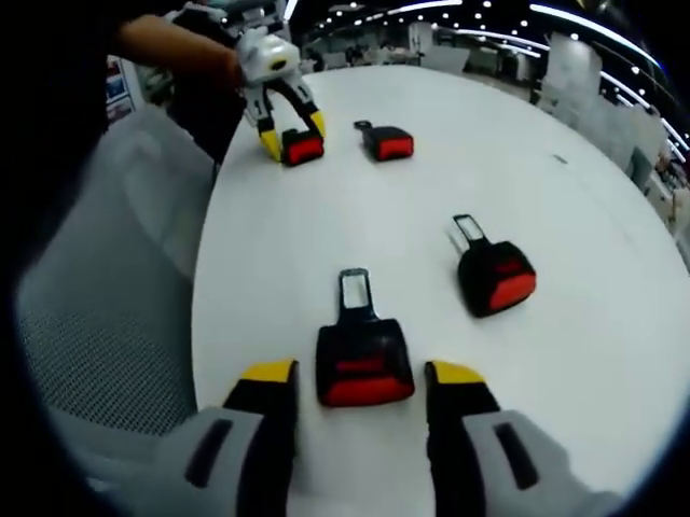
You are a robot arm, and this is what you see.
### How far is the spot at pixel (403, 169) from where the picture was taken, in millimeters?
249 mm from the camera.

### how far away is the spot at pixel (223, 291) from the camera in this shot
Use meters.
Close to 0.172 m.

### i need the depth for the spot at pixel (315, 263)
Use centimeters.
Approximately 18.0 cm.

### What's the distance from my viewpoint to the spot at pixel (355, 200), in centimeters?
22.1 cm from the camera.

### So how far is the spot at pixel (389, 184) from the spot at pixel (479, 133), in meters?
Just about 0.271 m.

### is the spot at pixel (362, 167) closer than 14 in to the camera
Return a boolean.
true

